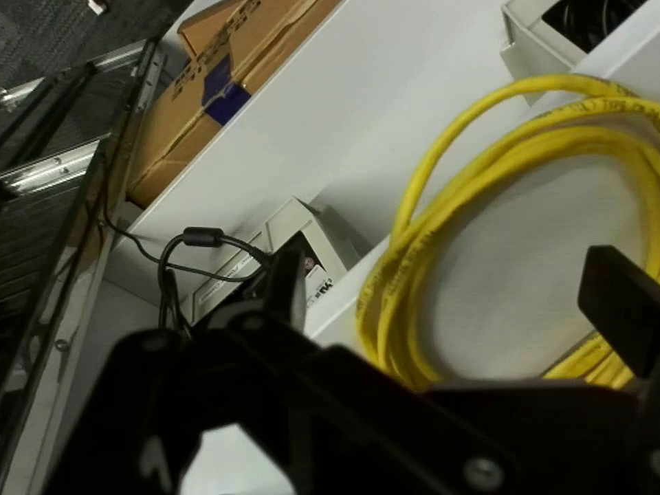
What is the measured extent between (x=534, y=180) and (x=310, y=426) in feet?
0.52

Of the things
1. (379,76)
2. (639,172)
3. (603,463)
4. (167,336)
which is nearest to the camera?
(603,463)

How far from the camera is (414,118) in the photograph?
532 mm

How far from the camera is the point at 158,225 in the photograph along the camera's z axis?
54.6 cm

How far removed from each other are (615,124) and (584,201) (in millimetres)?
35

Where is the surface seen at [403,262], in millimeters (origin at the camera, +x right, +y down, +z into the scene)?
(30, 6, 202)

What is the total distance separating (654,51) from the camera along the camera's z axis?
19.2 centimetres

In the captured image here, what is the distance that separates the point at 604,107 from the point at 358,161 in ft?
1.22

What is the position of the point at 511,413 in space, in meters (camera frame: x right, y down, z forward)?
(0.031, 0.028, 0.084)

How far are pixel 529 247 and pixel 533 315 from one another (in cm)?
4.1

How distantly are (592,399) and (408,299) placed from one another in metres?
0.13

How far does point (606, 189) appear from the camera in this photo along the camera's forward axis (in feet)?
0.70

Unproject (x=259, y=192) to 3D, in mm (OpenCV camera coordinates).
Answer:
(-74, -59, 542)

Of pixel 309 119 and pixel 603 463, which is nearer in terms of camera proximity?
pixel 603 463

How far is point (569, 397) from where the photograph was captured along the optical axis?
0.09m

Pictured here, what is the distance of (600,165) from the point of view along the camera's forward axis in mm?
207

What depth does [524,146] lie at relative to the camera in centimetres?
19.3

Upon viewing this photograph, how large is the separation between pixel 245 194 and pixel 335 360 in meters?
0.47

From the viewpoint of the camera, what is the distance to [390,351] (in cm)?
22.0

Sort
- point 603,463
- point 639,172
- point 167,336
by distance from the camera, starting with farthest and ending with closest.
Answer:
point 639,172 > point 167,336 > point 603,463

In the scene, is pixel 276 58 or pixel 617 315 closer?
pixel 617 315

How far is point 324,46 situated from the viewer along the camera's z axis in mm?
484

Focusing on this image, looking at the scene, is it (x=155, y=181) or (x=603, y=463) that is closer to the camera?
(x=603, y=463)
